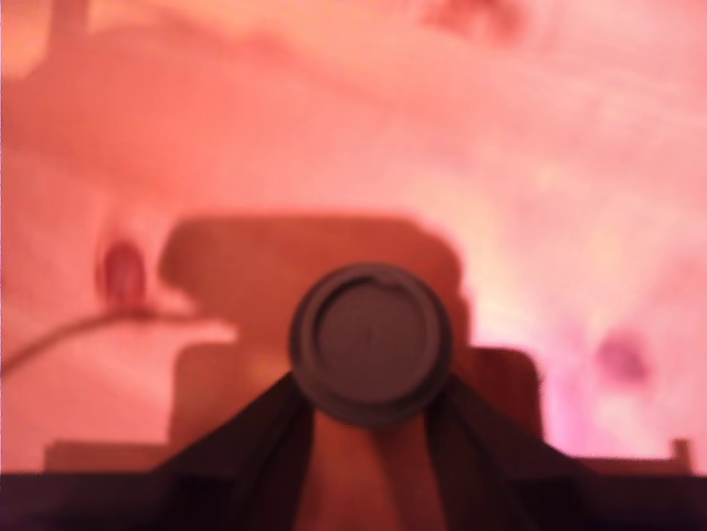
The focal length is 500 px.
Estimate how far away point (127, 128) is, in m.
0.171
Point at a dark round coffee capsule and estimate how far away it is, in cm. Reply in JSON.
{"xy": [371, 332], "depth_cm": 10.4}
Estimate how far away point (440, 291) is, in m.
0.150
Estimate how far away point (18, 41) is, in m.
0.183
